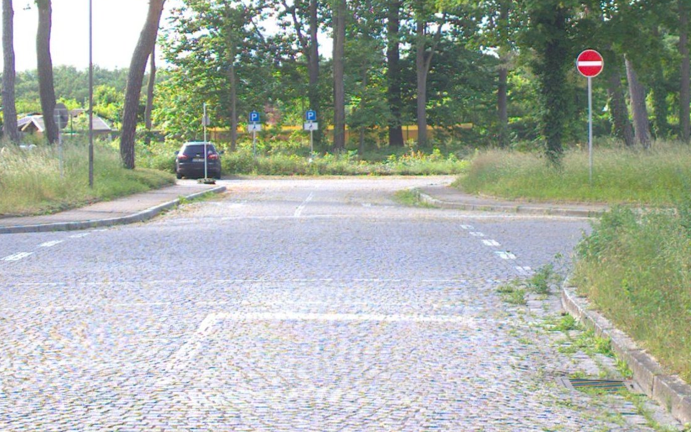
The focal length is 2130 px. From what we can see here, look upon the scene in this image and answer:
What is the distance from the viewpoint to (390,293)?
2047 cm

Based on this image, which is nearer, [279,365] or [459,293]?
[279,365]

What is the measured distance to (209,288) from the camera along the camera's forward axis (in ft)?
68.4

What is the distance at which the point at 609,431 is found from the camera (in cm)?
1145

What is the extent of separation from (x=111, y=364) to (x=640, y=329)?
13.9ft

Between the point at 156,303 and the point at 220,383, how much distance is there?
6411 millimetres

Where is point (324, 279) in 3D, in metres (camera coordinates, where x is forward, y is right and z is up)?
(22.22, -0.22, -0.66)

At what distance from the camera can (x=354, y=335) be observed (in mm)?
16245

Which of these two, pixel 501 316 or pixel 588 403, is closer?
pixel 588 403

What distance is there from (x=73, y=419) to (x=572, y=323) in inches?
293

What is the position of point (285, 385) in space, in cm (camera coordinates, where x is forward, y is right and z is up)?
(1291, -36, -102)

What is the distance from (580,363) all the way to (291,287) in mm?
6142

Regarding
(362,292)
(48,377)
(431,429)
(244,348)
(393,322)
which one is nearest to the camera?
(431,429)

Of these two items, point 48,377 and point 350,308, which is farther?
point 350,308

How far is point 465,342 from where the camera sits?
15927 millimetres

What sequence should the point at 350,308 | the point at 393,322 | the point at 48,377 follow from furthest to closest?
the point at 350,308, the point at 393,322, the point at 48,377

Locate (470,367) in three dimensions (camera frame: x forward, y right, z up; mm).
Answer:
(14135, 828, -1002)

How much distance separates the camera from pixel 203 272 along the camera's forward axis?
23.5 m

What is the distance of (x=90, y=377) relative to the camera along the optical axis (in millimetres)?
13430

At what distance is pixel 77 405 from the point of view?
39.0 feet

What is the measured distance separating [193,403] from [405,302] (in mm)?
7680

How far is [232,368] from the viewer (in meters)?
13.7

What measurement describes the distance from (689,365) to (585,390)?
688mm
